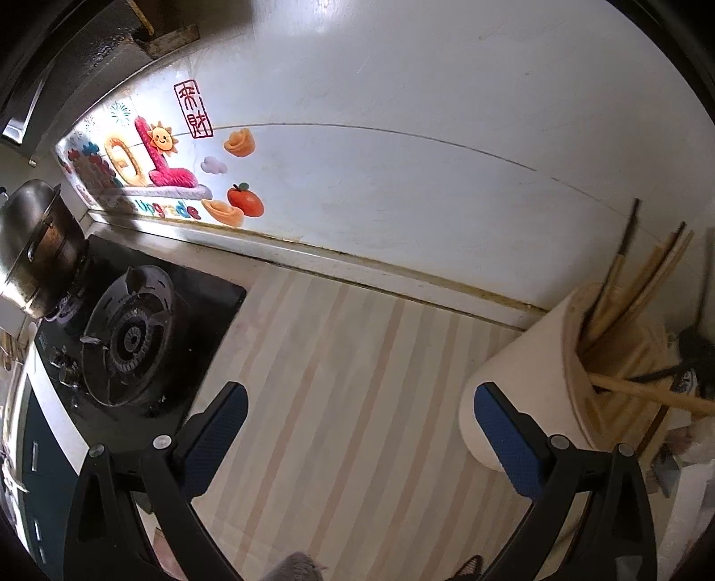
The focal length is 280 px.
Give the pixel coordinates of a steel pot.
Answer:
(35,250)

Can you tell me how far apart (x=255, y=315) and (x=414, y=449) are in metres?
0.264

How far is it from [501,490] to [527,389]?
7.68 inches

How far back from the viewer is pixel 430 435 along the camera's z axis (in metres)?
0.280

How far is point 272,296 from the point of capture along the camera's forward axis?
36.6cm

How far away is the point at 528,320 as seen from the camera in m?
0.306

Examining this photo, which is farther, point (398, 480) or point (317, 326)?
point (317, 326)

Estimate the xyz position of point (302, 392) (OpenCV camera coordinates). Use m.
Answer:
(-0.067, 0.105, 0.307)

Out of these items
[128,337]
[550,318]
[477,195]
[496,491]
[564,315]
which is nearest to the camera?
[564,315]

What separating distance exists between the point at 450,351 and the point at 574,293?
0.194m

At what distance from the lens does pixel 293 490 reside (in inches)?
9.94

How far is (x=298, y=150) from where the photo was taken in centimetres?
22.4

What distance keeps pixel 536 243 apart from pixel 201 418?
28.2 centimetres

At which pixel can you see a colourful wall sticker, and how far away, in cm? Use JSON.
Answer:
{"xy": [156, 170], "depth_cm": 29.2}

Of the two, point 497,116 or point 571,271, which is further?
point 571,271

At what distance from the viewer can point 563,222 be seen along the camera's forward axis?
18.4 centimetres

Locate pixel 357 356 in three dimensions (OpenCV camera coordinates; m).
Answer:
(-0.001, 0.063, 0.326)

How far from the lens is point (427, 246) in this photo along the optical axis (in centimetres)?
28.2

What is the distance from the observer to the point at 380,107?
0.166 metres

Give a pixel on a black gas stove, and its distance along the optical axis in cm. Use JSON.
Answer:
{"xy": [129, 339], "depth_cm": 31.2}
